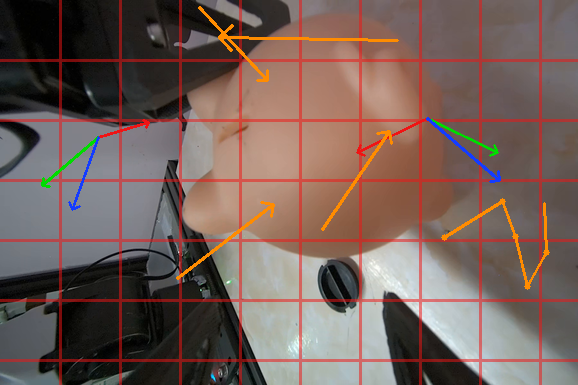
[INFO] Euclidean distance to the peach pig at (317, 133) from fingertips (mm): 73
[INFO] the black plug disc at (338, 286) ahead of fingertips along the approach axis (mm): 52
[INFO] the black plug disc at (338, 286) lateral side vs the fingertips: right
